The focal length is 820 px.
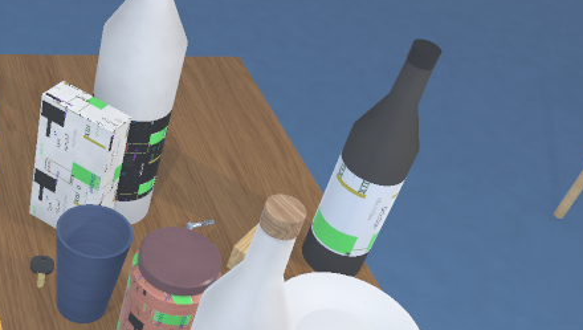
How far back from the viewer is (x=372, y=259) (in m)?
2.063

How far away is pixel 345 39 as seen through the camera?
9.625ft

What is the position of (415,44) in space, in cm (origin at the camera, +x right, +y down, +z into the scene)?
(12.2, -11.9, 83.9)

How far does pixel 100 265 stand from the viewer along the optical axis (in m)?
0.760

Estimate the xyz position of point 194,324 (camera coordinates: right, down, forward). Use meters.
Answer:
(-0.078, 0.128, 0.651)

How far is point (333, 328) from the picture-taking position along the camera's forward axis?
3.013ft

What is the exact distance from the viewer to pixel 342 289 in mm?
955

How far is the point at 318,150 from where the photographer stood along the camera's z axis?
2.362m

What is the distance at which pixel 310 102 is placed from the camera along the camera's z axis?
8.357ft

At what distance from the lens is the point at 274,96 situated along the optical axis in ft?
8.266

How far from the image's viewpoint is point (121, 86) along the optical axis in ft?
2.728

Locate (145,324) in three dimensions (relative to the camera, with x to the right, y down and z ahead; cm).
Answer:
(-13.4, 14.6, 74.1)
